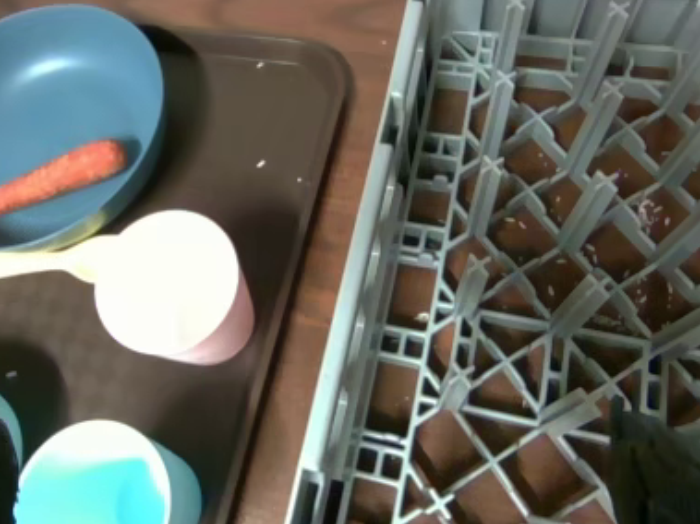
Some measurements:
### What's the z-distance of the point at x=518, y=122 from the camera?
15.7 inches

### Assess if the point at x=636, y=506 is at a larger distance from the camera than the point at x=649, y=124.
no

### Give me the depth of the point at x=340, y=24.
18.0 inches

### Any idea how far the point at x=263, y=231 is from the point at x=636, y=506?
13.0 inches

